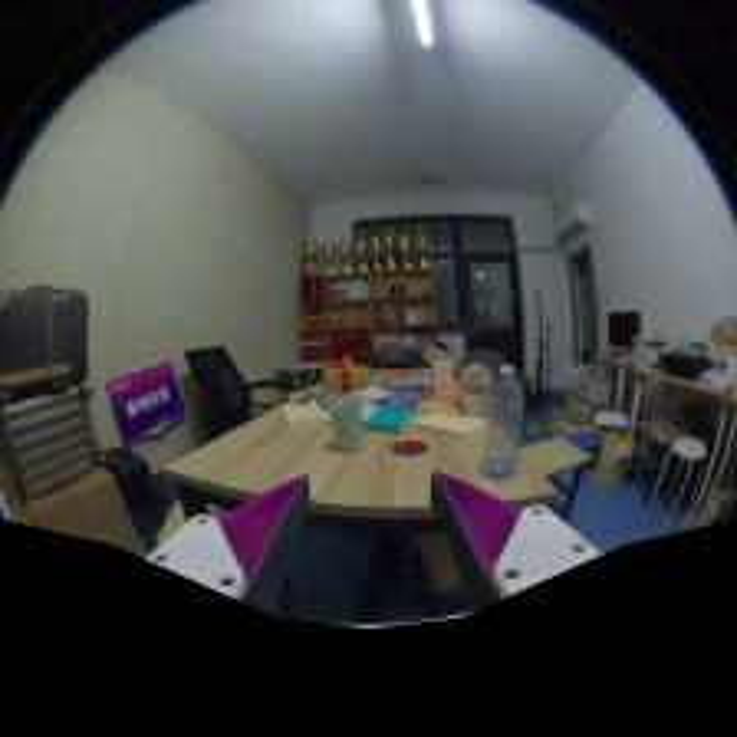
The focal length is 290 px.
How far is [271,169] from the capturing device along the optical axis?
262.7cm

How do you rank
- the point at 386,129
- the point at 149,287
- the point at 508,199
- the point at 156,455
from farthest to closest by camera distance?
the point at 508,199 → the point at 386,129 → the point at 149,287 → the point at 156,455

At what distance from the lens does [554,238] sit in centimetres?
336.9

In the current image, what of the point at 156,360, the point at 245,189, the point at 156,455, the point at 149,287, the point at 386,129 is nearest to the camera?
the point at 156,455

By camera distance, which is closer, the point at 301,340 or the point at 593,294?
the point at 593,294

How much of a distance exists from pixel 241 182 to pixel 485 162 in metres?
2.779

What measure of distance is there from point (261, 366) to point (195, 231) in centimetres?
161.8

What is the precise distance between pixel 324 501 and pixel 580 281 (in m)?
4.326

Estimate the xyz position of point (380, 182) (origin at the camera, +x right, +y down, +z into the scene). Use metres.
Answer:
(0.132, -2.485, 3.305)

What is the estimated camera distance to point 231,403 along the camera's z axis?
185.5cm

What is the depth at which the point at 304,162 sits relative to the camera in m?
2.618

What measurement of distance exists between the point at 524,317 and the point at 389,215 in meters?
2.444

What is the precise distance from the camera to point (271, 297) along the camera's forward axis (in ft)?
10.312

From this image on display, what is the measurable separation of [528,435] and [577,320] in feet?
7.156

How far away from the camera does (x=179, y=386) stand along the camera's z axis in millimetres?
1797

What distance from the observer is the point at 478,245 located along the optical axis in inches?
144.05

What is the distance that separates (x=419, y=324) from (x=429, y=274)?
26.34 inches

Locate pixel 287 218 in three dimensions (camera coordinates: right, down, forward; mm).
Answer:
(-1087, -1953, 3329)

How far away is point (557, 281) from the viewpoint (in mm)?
3475

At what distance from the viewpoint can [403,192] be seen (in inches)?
142.83

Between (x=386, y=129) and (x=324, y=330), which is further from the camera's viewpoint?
(x=324, y=330)

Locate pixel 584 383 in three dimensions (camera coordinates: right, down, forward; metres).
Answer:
(1.853, 0.143, 1.975)

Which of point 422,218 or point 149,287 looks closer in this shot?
point 149,287
